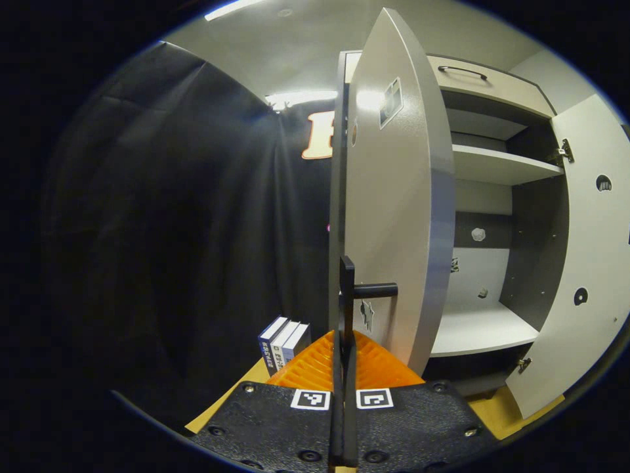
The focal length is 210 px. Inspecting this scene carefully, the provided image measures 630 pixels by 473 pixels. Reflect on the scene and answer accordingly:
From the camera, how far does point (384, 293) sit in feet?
0.402

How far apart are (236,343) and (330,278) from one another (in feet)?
2.506

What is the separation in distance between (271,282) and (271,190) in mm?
503

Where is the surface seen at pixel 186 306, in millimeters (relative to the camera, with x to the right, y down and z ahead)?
(-475, 277, 616)

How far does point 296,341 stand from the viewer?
1.768 feet

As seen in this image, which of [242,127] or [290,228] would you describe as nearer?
[242,127]

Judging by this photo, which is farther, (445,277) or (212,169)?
(212,169)

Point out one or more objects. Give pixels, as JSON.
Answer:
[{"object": "pale grey shoe cabinet", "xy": [490, 72]}]

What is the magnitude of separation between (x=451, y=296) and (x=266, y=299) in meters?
0.807

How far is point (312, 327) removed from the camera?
3.386 feet

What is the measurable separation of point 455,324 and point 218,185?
933 mm

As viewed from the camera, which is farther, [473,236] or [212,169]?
[212,169]

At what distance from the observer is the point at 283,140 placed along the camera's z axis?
98.5 cm

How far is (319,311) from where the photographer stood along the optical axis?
3.342 ft

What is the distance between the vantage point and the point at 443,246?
8.7 centimetres

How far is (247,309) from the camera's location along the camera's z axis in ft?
2.880

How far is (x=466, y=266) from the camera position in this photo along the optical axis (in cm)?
52.1

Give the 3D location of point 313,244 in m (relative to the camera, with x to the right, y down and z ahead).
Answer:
(-0.009, 0.044, 0.992)
